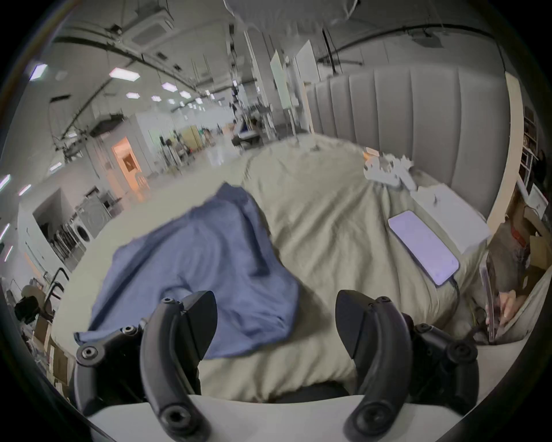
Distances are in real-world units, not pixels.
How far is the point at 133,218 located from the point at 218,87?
742.7 cm

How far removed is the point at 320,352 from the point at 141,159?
796.6 cm

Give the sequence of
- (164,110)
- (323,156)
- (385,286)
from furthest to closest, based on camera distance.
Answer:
(164,110) > (323,156) > (385,286)

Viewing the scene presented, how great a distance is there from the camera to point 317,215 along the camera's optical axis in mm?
355

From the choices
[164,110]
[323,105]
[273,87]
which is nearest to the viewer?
[323,105]

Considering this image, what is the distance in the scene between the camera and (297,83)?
272.9cm

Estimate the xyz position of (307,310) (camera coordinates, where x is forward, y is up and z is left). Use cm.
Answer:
(20.7, -12.7, -4.4)

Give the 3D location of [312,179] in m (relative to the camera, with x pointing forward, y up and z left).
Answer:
(0.490, 0.131, -0.113)

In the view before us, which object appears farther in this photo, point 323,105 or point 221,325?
point 323,105

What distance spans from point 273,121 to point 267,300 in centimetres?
573.8

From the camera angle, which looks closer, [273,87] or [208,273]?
[208,273]

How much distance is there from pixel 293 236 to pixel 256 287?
0.13 metres

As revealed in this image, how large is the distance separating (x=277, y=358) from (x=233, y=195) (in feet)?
1.43

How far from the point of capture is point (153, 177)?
5.36 m

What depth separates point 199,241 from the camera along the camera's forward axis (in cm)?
38.9

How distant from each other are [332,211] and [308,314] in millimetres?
229

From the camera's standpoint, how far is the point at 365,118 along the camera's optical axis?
0.52m

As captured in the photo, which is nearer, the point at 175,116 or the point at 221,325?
the point at 221,325

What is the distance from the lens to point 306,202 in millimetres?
404

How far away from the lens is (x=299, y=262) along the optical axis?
275 mm

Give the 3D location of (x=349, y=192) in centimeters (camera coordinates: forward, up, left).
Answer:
(38.9, 7.2, -18.7)

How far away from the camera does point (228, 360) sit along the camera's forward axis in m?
0.17

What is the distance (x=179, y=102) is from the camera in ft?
16.30
